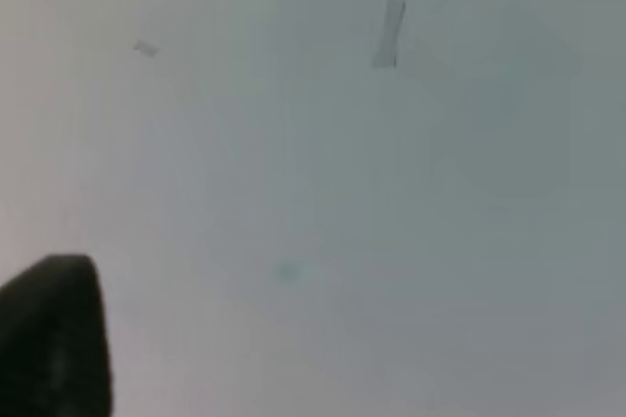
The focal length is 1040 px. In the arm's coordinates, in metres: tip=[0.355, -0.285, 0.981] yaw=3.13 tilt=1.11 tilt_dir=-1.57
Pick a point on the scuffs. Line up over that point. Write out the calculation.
Scuffs: at (388, 30)
Going straight down, the gripper lands: below the picture
Error right in the picture: about -0.045 m
Error up in the picture: about 0.273 m
Picture right, in the arm's axes = (cos(yaw), sin(yaw)) = (cos(3.13), sin(3.13)) = (-1.000, 0.012)
Picture up, in the arm's axes = (-sin(yaw), cos(yaw)) = (-0.012, -1.000)
Move = error right * picture right + error up * picture up = -0.045 * (-1.000, 0.012) + 0.273 * (-0.012, -1.000) = (0.042, -0.274) m
Target = tip + move = (0.355, -0.285) + (0.042, -0.274) = (0.397, -0.559) m
Distance to move = sqrt(0.042^2 + (-0.274)^2) = 0.277 m
Lined up before moving (within 0.02 m)? 0.277 >= 0.02, so no
